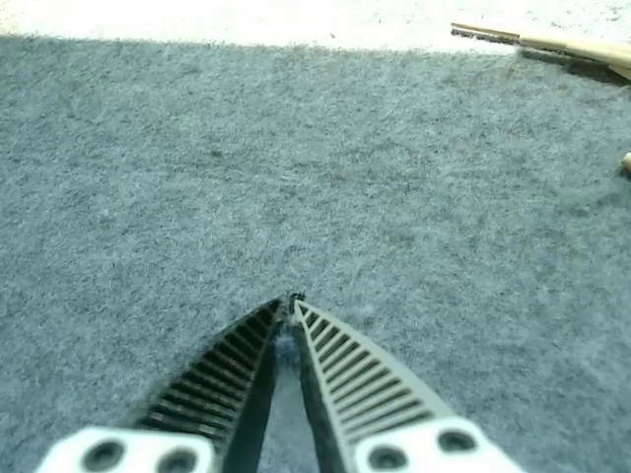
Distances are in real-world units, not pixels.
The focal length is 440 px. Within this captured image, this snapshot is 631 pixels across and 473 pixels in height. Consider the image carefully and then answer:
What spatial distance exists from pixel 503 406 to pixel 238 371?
0.100 metres

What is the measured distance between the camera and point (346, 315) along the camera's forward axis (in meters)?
0.176

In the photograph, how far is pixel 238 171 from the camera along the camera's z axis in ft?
0.715

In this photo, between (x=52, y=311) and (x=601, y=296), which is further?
(x=52, y=311)

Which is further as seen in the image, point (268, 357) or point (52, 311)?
point (52, 311)

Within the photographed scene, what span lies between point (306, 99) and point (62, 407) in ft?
0.585

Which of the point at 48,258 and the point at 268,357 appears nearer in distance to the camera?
the point at 268,357

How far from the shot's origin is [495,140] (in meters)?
0.198

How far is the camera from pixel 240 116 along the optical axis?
234 millimetres

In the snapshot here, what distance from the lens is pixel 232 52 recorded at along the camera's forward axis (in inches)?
10.17

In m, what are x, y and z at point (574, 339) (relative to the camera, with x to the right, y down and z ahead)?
(0.091, 0.036, 0.157)

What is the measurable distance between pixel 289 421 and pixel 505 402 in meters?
0.076

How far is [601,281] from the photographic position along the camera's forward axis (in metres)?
0.163

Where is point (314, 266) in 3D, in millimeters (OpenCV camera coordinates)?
(-1, 13, 188)

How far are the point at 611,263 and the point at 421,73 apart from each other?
12.2 centimetres

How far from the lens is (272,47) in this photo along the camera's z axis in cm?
25.3

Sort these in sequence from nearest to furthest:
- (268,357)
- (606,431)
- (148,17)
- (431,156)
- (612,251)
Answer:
(268,357)
(606,431)
(612,251)
(431,156)
(148,17)

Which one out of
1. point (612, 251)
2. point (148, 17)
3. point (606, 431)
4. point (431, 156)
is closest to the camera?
point (606, 431)

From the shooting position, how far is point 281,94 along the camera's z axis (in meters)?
0.235

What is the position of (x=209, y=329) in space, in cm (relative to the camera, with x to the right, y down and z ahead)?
(-4.4, 3.9, 18.5)

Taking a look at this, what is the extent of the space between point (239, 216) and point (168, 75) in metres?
0.112

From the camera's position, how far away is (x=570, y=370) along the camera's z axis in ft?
0.501

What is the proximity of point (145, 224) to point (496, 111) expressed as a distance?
173 millimetres
